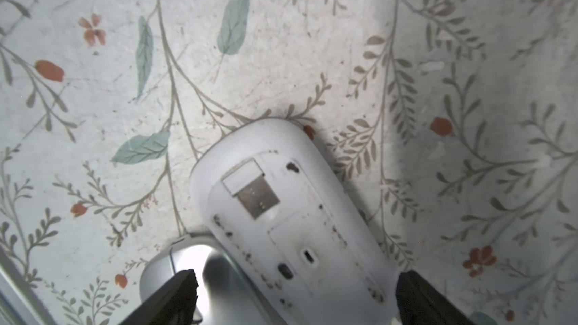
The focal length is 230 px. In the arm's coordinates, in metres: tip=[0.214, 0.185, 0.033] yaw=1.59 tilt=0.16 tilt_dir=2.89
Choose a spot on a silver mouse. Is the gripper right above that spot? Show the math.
Silver mouse: at (227, 306)
Where the gripper would land: (300, 277)
Error right in the image ≈ -0.035 m
Error up in the image ≈ -0.022 m
Image right, in the arm's axes = (cos(yaw), sin(yaw)) = (cos(1.59), sin(1.59)) = (-0.019, 1.000)
Image up, in the arm's axes = (-sin(yaw), cos(yaw)) = (-1.000, -0.019)
Move = error right × image right + error up × image up = -0.035 × (-0.019, 1.000) + (-0.022) × (-1.000, -0.019) = (0.023, -0.035) m
New position = tip + move = (0.214, 0.185) + (0.023, -0.035) = (0.237, 0.150) m
Distance to move = √(0.023² + (-0.035)²) = 0.042 m
Lined up (within 0.02 m)? 0.042 ≥ 0.02, so no
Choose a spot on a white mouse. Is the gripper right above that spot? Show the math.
White mouse: at (286, 235)
Where the gripper would land: (300, 277)
Error right in the image ≈ -0.007 m
Error up in the image ≈ 0.019 m
Image right, in the arm's axes = (cos(yaw), sin(yaw)) = (cos(1.59), sin(1.59)) = (-0.019, 1.000)
Image up, in the arm's axes = (-sin(yaw), cos(yaw)) = (-1.000, -0.019)
Move = error right × image right + error up × image up = -0.007 × (-0.019, 1.000) + 0.019 × (-1.000, -0.019) = (-0.019, -0.007) m
New position = tip + move = (0.214, 0.185) + (-0.019, -0.007) = (0.195, 0.178) m
Distance to move = √((-0.019)² + (-0.007)²) = 0.02025 m
Lined up (within 0.02 m)? 0.02025 ≥ 0.02, so no
